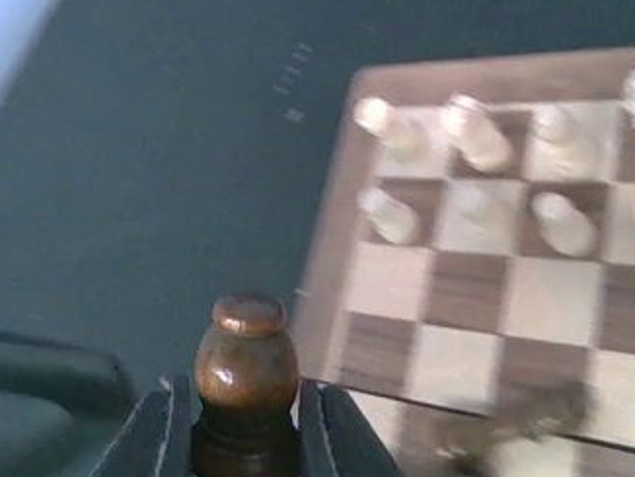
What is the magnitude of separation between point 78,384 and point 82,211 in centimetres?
32.0

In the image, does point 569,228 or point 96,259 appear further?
point 96,259

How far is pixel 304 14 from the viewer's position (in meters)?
0.420

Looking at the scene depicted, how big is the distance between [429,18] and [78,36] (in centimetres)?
27.7

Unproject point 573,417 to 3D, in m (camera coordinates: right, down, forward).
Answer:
(0.078, 0.055, 0.252)

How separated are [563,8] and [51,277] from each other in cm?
31.6

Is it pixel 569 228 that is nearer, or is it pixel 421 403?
pixel 569 228

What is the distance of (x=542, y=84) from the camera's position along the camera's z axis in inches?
12.10

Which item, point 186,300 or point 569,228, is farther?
point 186,300

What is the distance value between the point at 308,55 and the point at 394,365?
0.611 feet

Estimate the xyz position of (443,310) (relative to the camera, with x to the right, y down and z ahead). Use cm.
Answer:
(4.6, 2.6, 29.6)

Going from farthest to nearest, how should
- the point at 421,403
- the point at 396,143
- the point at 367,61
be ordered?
the point at 367,61, the point at 396,143, the point at 421,403

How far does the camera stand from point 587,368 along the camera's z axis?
265 millimetres

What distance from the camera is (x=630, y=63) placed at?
0.961 ft

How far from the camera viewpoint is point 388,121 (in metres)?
0.304

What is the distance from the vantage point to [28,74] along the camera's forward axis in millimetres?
545

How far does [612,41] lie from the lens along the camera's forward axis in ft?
1.067

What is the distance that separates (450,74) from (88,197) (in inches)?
9.50

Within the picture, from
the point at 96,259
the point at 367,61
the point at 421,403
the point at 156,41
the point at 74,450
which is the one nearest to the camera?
the point at 74,450

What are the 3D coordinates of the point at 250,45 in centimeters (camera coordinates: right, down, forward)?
(-3.9, -11.2, 43.3)

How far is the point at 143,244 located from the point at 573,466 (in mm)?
251

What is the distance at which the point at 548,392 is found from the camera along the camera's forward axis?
0.879 feet

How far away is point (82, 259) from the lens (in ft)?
1.449
